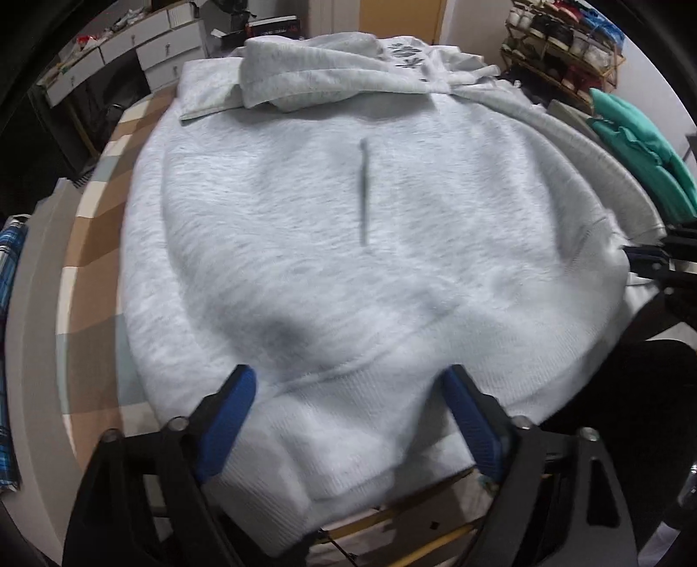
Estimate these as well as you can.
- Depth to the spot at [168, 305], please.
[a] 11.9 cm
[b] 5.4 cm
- a
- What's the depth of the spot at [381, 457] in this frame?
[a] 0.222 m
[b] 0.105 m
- b
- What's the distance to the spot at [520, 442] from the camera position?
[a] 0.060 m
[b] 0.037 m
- a
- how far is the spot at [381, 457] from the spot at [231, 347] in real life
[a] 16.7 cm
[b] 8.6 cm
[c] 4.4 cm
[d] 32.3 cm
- b
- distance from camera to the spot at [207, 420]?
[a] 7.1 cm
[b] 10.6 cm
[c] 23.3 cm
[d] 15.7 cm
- a
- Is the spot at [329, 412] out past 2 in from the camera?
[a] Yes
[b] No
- a
